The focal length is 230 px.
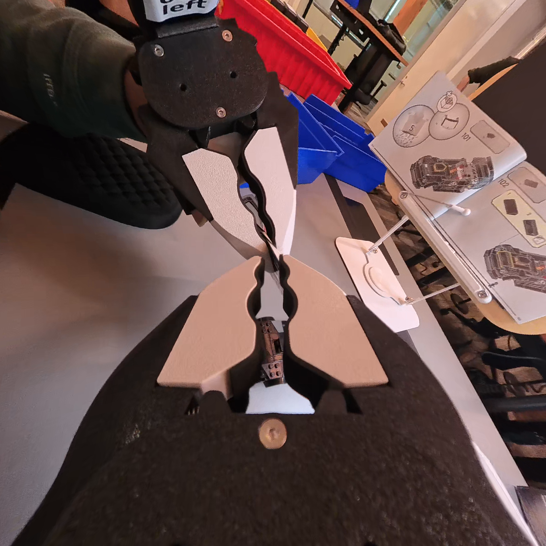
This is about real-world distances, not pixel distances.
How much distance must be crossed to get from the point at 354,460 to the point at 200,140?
0.529ft

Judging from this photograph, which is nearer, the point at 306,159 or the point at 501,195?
the point at 501,195

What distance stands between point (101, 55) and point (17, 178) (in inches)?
6.59

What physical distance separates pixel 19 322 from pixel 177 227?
0.180 meters

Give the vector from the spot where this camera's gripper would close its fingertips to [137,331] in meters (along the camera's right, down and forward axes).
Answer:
(-0.135, 0.066, 0.084)

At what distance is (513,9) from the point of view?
315.1 centimetres

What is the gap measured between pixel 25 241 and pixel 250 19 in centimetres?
71.4

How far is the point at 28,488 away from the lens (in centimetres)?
15.0

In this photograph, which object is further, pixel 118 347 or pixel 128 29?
pixel 128 29

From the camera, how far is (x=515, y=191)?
314 mm

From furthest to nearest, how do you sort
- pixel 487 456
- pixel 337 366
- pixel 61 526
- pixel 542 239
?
pixel 487 456, pixel 542 239, pixel 337 366, pixel 61 526

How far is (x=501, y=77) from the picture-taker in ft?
1.079

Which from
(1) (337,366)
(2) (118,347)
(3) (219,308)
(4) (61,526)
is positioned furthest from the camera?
(2) (118,347)

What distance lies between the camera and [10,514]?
0.142m

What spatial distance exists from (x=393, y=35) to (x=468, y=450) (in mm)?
3704

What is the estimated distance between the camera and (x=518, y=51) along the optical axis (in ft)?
11.596

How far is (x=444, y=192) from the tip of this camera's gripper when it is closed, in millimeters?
350

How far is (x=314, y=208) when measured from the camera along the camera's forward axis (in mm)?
540

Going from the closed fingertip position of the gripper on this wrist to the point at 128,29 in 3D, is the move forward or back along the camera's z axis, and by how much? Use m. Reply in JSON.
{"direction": "forward", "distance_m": 0.462}

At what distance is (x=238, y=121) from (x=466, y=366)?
241.9cm

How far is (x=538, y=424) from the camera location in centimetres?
133.2

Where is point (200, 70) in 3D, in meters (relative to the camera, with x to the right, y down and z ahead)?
(-0.041, -0.115, 0.130)

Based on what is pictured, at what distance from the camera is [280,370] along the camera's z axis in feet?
0.828

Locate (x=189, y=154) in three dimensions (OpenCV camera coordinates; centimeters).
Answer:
(-4.9, -7.1, 13.6)

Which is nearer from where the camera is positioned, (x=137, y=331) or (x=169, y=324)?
(x=169, y=324)

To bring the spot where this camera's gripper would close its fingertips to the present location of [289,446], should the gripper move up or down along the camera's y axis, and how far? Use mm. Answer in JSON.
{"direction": "down", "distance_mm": 44}

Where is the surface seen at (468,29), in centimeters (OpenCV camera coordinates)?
(310.9, -387.8, 364.3)
